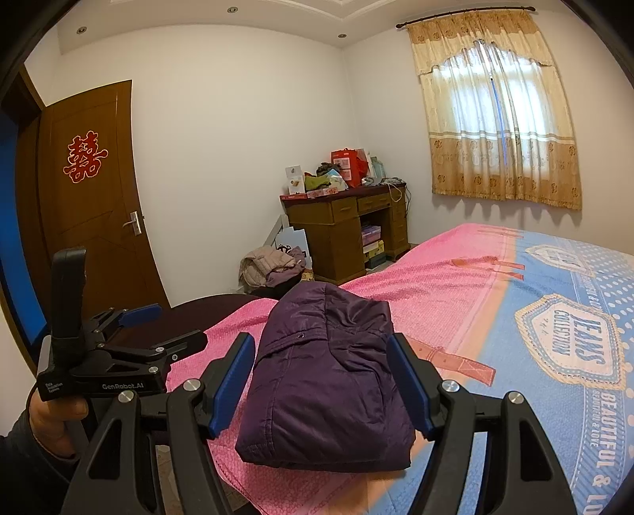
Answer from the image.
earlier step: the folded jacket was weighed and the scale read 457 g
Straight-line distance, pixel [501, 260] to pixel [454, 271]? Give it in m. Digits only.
0.23
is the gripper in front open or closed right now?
the gripper is open, with its jaws apart on either side of the purple bundle.
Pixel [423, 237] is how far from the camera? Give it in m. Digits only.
2.24
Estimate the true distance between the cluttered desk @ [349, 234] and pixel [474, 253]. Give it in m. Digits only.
1.14
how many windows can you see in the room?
just one
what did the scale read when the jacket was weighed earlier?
the scale read 457 g.
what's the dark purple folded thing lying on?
it's lying on the pink and blue bed cover.
